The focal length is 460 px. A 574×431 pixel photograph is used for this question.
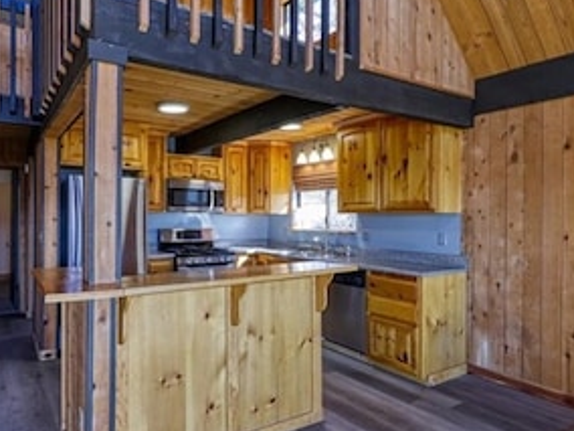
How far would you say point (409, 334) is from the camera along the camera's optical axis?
3.76m

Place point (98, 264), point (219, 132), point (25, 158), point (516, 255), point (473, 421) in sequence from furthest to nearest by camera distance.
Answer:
point (25, 158) > point (219, 132) > point (516, 255) > point (473, 421) > point (98, 264)

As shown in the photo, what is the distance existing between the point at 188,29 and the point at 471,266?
119 inches

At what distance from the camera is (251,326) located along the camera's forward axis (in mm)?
2650

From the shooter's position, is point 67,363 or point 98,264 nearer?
point 98,264

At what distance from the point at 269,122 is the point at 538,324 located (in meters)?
2.61

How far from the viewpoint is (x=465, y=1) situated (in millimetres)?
3592

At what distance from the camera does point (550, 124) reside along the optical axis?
3567mm

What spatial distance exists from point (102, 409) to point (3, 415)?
1422 millimetres

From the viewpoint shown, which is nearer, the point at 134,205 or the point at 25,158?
the point at 134,205

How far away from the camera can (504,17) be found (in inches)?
138

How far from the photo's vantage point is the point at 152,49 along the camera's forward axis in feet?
7.36

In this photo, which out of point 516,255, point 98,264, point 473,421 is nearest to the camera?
point 98,264

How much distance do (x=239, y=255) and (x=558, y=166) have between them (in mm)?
3396

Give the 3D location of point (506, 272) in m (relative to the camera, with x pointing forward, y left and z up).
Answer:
(3.81, -1.72, -0.46)

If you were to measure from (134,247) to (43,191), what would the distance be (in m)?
1.12

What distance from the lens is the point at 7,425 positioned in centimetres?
274

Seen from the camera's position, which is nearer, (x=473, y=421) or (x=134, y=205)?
(x=473, y=421)

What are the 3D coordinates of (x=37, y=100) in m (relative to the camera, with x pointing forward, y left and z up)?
(3.79, 2.16, 0.98)

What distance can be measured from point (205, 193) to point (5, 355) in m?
2.63

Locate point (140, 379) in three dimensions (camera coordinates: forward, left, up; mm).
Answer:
(2225, 750, -821)

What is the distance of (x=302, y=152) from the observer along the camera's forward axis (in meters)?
5.83

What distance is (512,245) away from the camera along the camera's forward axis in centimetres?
377
